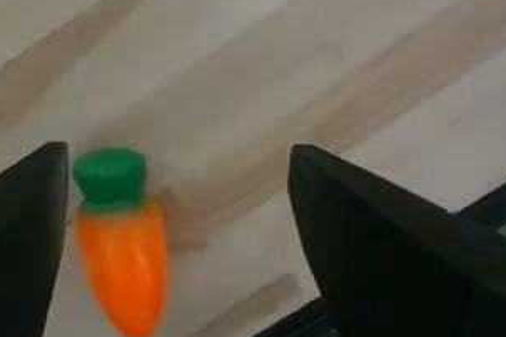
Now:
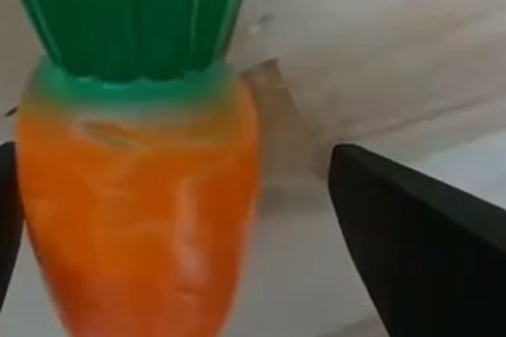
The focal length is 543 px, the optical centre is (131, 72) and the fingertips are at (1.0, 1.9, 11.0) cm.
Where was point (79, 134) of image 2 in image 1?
[98, 223]
